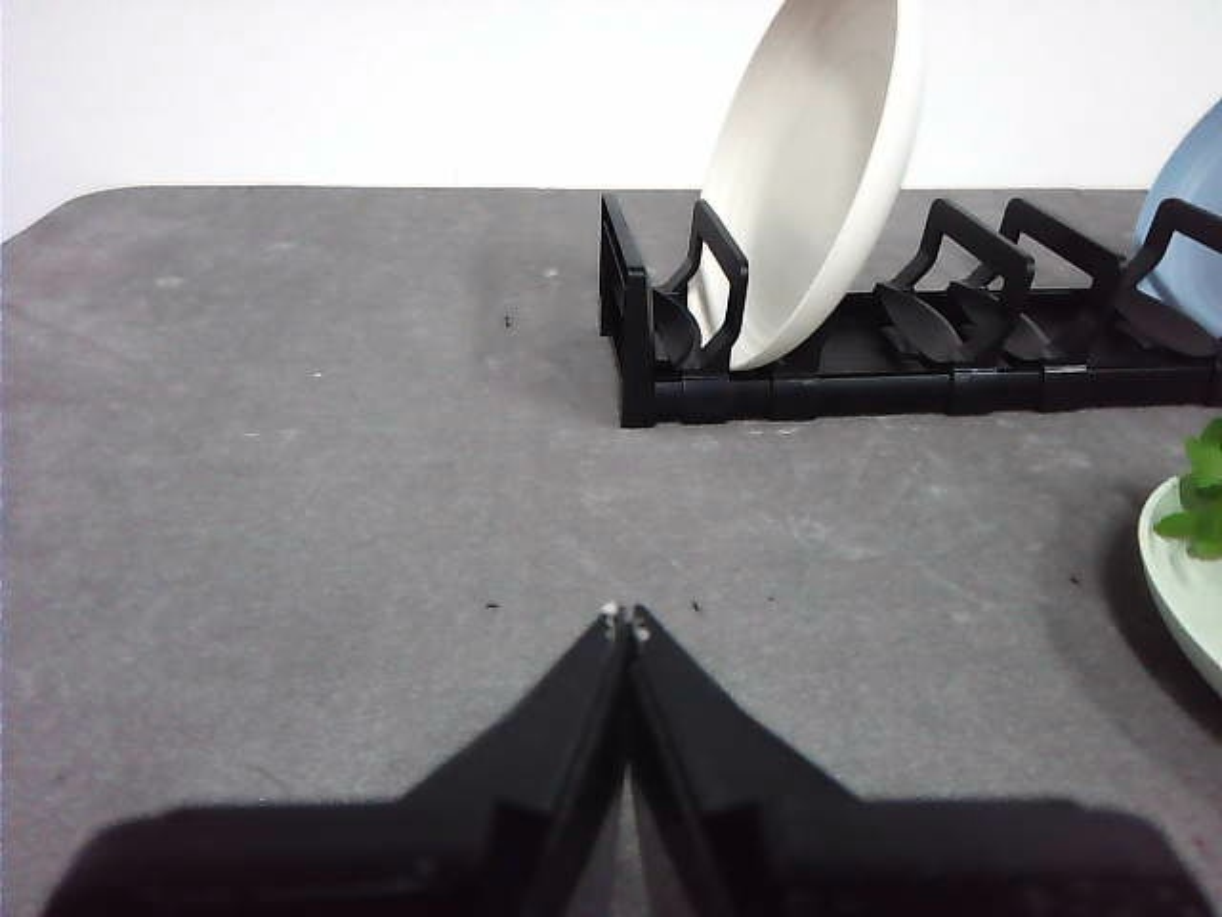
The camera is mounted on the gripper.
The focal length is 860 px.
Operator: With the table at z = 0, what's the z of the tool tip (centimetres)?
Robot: 12.5 centimeters
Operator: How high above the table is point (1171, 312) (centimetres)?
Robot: 3.0 centimeters
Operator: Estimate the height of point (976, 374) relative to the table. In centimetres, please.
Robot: 1.8 centimeters
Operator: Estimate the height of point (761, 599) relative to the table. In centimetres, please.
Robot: 0.0 centimeters
